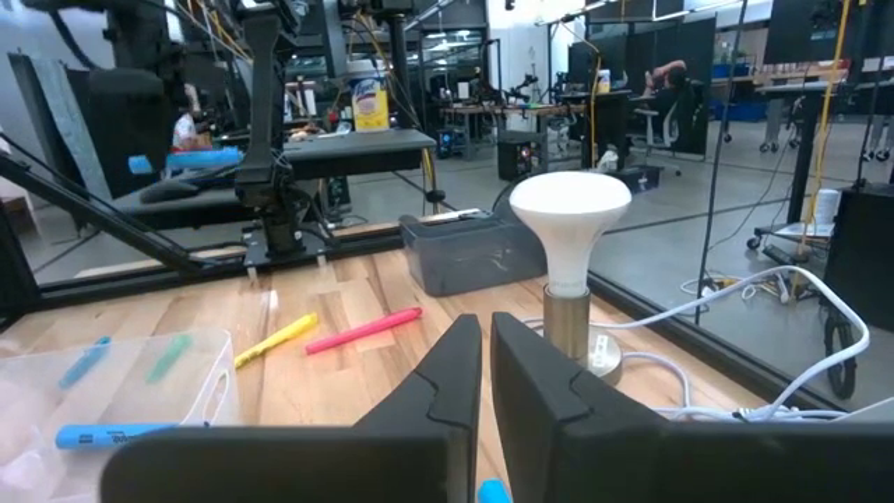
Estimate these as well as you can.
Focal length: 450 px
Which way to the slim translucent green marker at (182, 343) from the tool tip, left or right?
Going by the photo, left.
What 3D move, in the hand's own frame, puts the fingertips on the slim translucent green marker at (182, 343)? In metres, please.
Go 0.220 m left, 0.138 m down and 0.216 m forward.
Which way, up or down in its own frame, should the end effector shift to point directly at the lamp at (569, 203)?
For pointing at the lamp at (569, 203), the required vertical shift in the end effector's frame is down.
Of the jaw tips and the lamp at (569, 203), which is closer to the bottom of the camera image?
The jaw tips are closer to the bottom edge than the lamp at (569, 203).
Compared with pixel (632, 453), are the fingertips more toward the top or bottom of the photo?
The fingertips are closer to the top edge than pixel (632, 453).
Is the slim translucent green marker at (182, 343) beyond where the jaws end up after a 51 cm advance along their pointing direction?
No
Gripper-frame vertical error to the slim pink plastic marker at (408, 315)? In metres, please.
The gripper's vertical error to the slim pink plastic marker at (408, 315), expressed in its own frame, is 0.195 m down.
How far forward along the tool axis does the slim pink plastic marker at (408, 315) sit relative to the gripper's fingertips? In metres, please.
It's 0.372 m.
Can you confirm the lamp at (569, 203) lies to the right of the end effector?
Yes
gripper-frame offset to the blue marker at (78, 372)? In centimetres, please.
Using the gripper's own axes, the move from the fingertips to the blue marker at (78, 372) is 30.3 cm left, 15.9 cm down and 20.6 cm forward.
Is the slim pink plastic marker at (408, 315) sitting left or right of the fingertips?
The slim pink plastic marker at (408, 315)? left.
